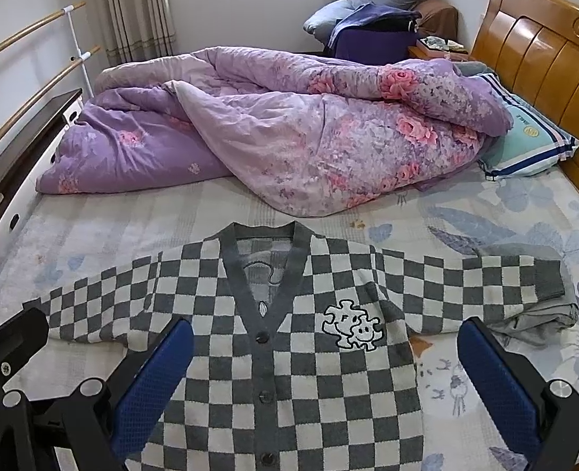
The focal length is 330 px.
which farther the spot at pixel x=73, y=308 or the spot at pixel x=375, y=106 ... the spot at pixel x=375, y=106
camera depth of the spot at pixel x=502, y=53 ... 112.6cm
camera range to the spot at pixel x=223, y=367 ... 57.7cm
